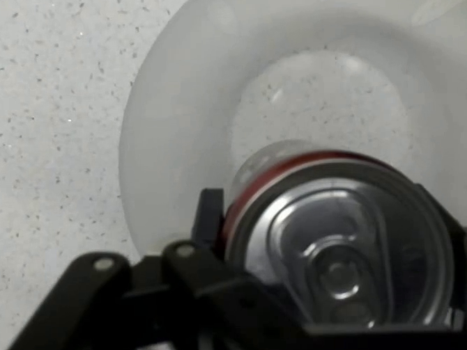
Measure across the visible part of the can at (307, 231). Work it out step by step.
Real size ~ 6.0 cm
Edges: (223, 225), (450, 243)
Size in the image = sqrt((450 - 223)**2 + (243 - 225)**2) = 228 px
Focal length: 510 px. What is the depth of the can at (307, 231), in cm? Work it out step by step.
Distance = focal length * real size / size in the image = 510 * 6.0 / 228 = 13.4 cm
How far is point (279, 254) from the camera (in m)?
0.137
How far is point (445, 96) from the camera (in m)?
0.290
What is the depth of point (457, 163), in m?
0.297
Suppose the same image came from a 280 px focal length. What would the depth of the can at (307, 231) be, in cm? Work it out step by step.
Distance = focal length * real size / size in the image = 280 * 6.0 / 228 = 7.4 cm
